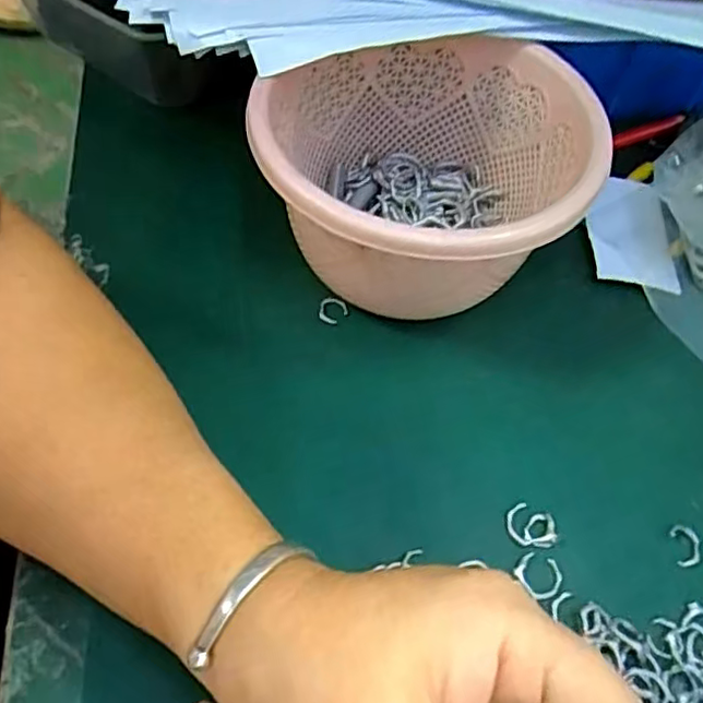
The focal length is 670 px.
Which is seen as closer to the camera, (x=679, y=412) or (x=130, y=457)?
(x=130, y=457)

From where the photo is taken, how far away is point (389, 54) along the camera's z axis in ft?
1.063

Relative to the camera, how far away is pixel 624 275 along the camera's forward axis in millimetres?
346

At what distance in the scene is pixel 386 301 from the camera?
0.314m

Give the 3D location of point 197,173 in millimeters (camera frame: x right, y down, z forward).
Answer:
(-89, -103, 386)

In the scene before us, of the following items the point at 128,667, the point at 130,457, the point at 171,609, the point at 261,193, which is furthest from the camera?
the point at 261,193

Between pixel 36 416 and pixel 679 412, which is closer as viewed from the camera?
pixel 36 416

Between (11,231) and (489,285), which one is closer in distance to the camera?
(11,231)

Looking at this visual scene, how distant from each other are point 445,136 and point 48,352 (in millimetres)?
231

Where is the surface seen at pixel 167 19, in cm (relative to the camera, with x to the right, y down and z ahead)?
(-8.0, -14.5, 29.0)

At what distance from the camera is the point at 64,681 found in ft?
0.762

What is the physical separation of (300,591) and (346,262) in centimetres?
15.1

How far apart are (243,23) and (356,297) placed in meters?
0.128

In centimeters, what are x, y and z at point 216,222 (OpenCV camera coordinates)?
(-7.3, -7.0, 36.2)

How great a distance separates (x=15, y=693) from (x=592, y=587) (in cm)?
21.3

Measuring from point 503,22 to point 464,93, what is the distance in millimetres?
40

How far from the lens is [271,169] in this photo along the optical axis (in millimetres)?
256

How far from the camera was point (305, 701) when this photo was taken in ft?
0.513

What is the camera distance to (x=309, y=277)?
331mm

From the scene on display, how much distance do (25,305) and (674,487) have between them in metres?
0.270

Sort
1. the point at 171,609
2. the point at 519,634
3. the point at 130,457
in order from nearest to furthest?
1. the point at 519,634
2. the point at 171,609
3. the point at 130,457

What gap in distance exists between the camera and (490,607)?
6.42 inches

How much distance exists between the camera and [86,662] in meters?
0.236
